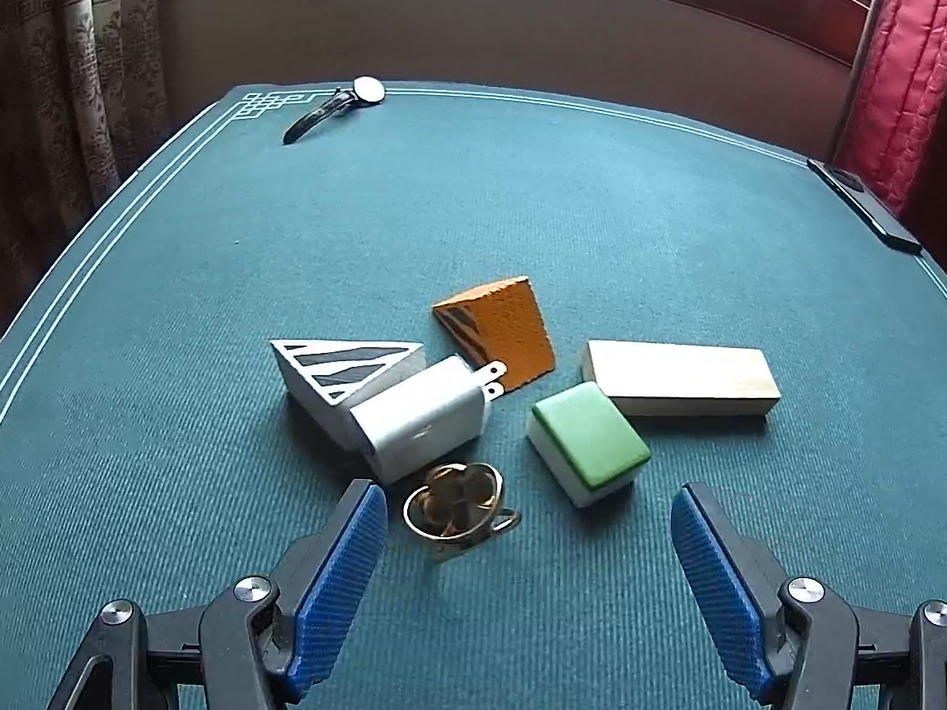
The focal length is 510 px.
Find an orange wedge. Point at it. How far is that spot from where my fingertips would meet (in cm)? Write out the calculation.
Where the fingertips would meet: at (525, 485), depth: about 13.1 cm
Orange wedge: at (502, 328), depth: about 20.7 cm
Ahead = object depth - fingertip depth = 20.7 - 13.1 = 7.6 cm
Right of the fingertips: about -0.9 cm
Down from the fingertips: about -4.5 cm
Distance = sqrt(ahead^2 + right^2 + down^2) = sqrt(7.6^2 + (-0.9)^2 + (-4.5)^2) = 8.9 cm
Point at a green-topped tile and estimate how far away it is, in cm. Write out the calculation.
Position in the image: (588, 440)
Opposite edges: (552, 396), (619, 489)
Size in pixels = sqrt((619 - 552)^2 + (489 - 396)^2) = 115 px
Actual size: about 4.1 cm
Depth = focal length * actual size / size in pixels = 510 * 4.1 / 115 = 18.2 cm
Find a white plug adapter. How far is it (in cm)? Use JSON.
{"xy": [421, 418], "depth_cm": 15.9}
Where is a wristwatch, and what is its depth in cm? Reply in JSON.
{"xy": [335, 106], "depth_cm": 36.2}
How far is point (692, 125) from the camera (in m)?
0.49
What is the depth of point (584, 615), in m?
0.15
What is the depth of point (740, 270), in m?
0.30
